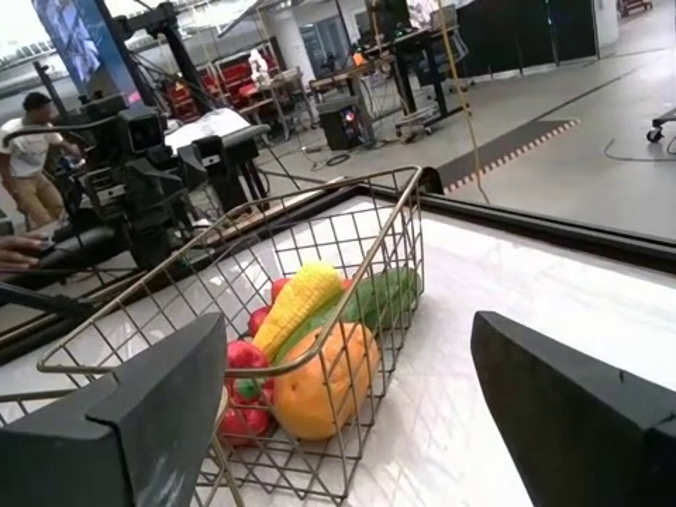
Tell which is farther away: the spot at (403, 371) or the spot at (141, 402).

The spot at (403, 371).

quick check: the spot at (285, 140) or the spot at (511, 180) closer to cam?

The spot at (511, 180).

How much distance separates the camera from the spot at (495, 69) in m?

5.51 meters.

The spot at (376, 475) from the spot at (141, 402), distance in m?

0.26 meters.

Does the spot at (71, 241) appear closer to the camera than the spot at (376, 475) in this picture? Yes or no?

No.

